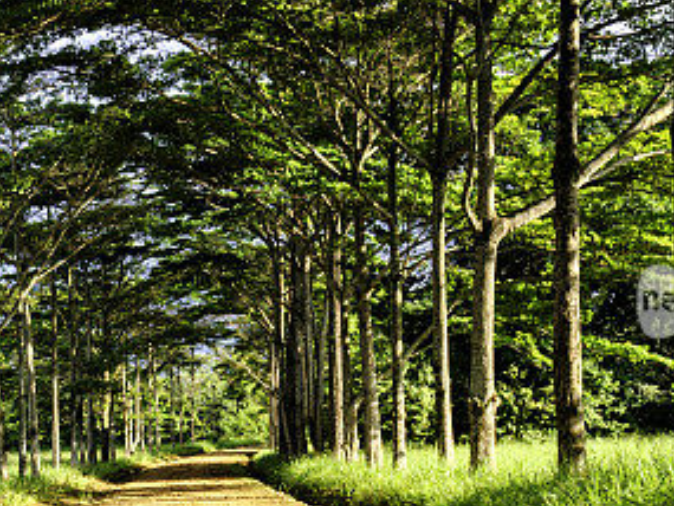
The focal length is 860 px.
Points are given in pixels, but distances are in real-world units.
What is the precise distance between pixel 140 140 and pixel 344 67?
5.08 m

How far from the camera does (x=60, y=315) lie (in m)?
30.2

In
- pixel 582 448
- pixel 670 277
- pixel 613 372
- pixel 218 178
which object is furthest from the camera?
pixel 613 372

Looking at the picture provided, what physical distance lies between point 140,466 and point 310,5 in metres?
31.7

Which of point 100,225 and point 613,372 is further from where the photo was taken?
point 613,372

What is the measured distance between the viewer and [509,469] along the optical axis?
11.7m

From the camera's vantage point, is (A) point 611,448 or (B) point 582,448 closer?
(B) point 582,448

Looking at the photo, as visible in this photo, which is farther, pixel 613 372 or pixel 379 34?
pixel 613 372

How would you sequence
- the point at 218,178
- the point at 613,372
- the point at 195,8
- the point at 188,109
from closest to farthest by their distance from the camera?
the point at 195,8, the point at 188,109, the point at 218,178, the point at 613,372

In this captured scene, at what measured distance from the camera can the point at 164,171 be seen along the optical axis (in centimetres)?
2076

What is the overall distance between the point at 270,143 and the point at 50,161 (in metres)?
4.94

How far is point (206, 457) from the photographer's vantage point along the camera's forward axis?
57.6 m

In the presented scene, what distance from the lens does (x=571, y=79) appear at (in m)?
10.4

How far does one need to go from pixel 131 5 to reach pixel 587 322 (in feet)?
79.6

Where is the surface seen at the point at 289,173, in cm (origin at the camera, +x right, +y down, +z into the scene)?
(-112, -168, 1873)

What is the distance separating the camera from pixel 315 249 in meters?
24.7

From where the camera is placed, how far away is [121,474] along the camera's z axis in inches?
1373

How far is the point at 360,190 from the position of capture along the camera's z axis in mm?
17652

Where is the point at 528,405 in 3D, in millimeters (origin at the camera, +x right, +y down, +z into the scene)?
(6664, 5540, 31979)

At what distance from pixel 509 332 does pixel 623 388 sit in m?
8.58

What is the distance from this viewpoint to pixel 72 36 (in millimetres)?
14112

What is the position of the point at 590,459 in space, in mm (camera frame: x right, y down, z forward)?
(2791, 2363, 10144)

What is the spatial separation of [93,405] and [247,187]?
60.3ft
